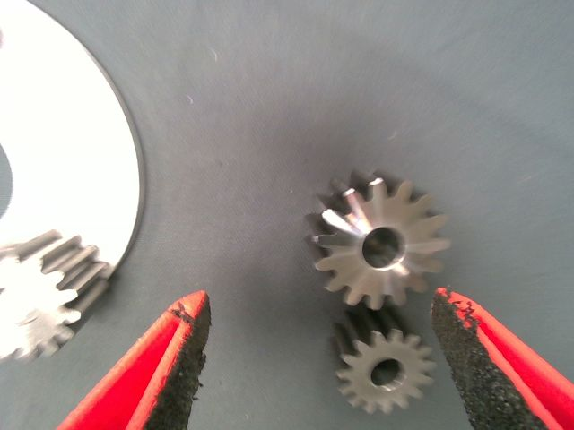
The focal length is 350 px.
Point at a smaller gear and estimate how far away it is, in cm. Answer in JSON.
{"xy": [387, 365], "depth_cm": 15.9}
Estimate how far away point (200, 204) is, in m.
0.150
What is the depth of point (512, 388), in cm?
6.4
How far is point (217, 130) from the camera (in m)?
0.142
